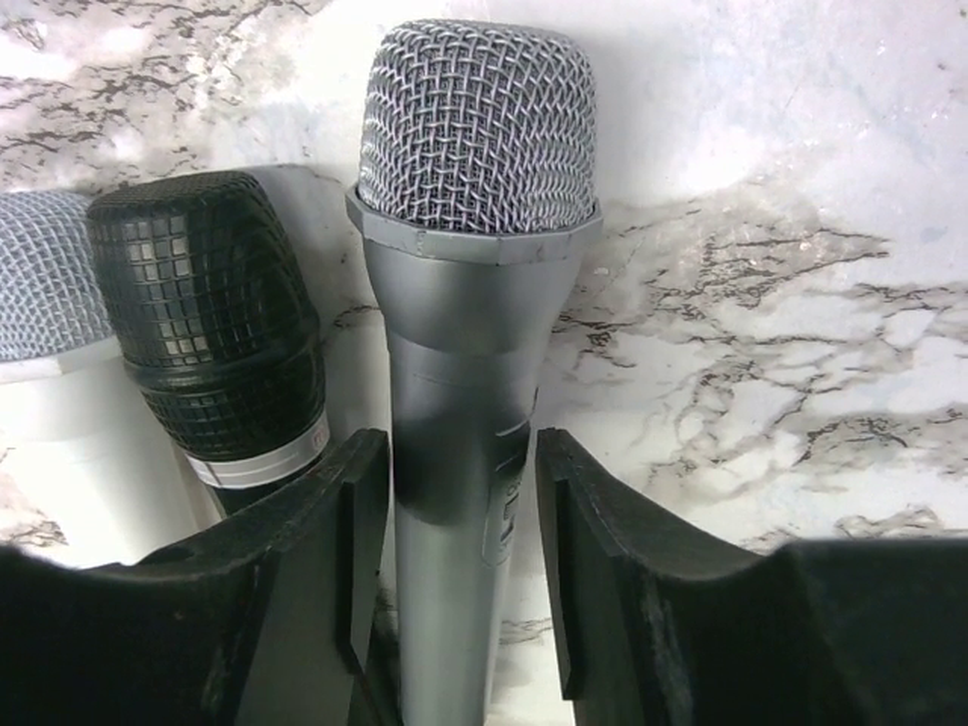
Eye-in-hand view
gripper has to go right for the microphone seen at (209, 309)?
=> nope
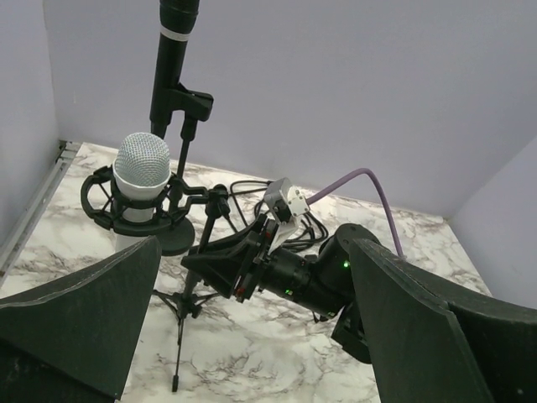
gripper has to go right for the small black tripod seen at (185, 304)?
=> nope
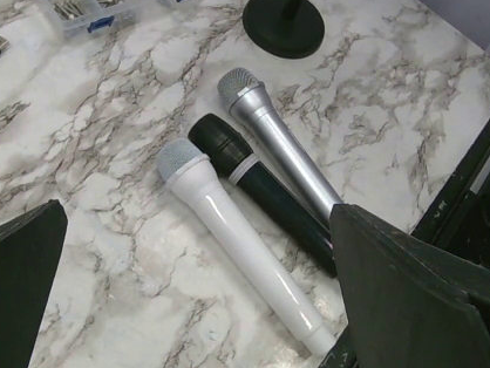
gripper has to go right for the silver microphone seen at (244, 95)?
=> yep
